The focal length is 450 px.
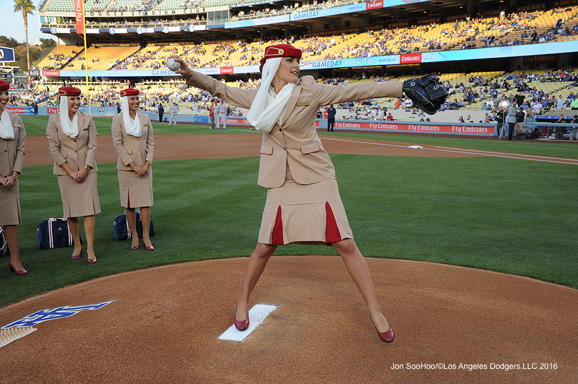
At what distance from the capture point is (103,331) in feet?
11.0

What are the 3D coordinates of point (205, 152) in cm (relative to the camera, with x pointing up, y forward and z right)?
(151, 1716, -317)

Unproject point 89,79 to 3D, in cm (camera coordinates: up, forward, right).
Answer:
(1501, 6056, -2673)

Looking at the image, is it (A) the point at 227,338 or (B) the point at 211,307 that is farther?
(B) the point at 211,307

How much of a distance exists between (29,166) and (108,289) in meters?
10.4

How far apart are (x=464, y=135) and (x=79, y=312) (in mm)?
26986

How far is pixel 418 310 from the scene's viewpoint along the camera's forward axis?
148 inches

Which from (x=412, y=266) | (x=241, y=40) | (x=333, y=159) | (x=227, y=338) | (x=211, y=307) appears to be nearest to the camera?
(x=227, y=338)

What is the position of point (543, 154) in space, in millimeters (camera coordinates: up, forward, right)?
(1353, 16297, 9151)

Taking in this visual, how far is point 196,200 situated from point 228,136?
53.6ft

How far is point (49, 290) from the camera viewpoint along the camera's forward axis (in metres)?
4.38

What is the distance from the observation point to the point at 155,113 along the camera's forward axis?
43.4 m

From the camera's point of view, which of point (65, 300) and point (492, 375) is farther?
point (65, 300)

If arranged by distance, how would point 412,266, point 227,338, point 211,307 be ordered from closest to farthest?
point 227,338 < point 211,307 < point 412,266

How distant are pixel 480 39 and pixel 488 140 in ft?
49.4

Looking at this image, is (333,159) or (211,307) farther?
(333,159)

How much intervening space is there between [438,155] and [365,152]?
263cm

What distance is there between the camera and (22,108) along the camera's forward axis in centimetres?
4947

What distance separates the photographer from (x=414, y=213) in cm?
755

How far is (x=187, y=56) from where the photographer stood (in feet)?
190

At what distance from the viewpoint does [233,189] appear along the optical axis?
384 inches

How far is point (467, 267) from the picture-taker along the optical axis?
16.2 ft

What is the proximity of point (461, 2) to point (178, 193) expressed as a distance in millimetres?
36907
